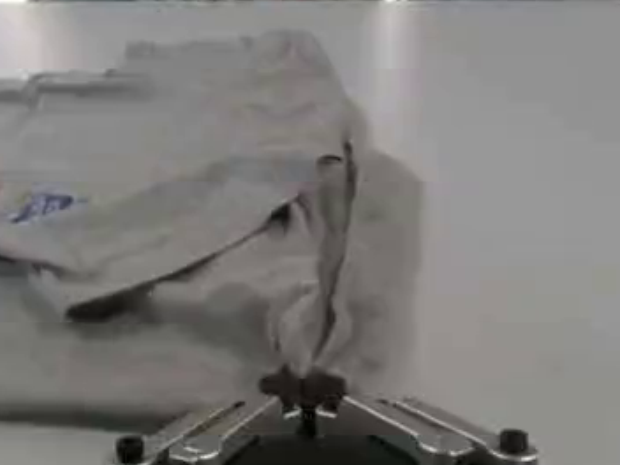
- closer to camera (the spot at pixel (545, 157) vs the spot at pixel (295, 94)): The spot at pixel (545, 157)
- Euclidean the spot at pixel (545, 157)–the spot at pixel (168, 319): 27.4cm
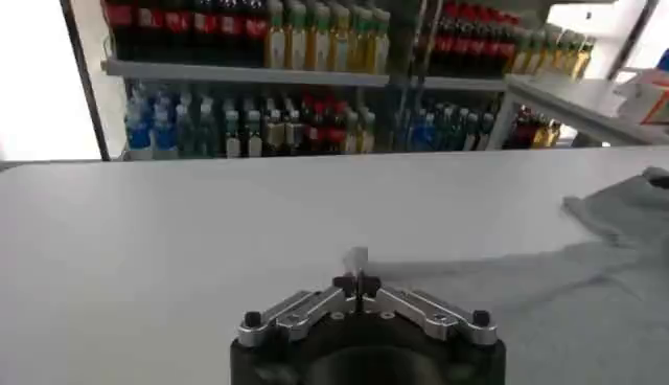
- closer to camera (the spot at pixel (121, 209) vs the spot at pixel (6, 114)): The spot at pixel (121, 209)
- Euclidean the spot at pixel (6, 114)–the shirt at (616, 214): 207.5cm
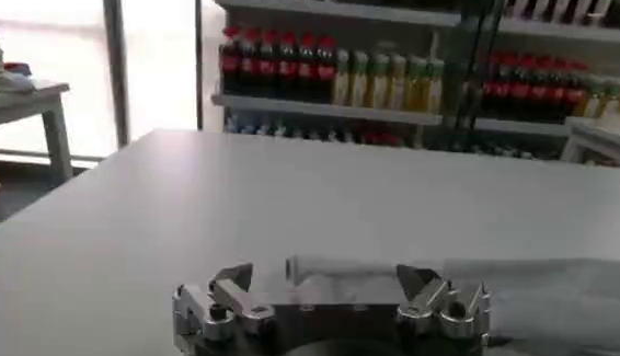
- closer to camera (the shirt at (523, 294) vs the spot at pixel (102, 230)): The shirt at (523, 294)
- Euclidean the spot at pixel (583, 110)–the shirt at (523, 294): 150.5cm
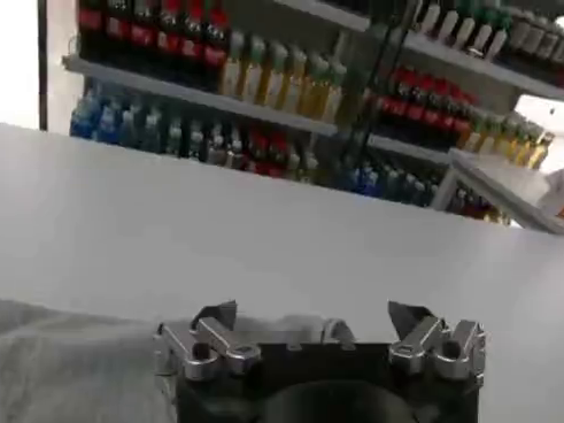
- closer to camera (the spot at pixel (256, 114) vs the grey shirt at (26, 363)): The grey shirt at (26, 363)
- Euclidean the spot at pixel (161, 104)–the grey shirt at (26, 363): 130.0cm
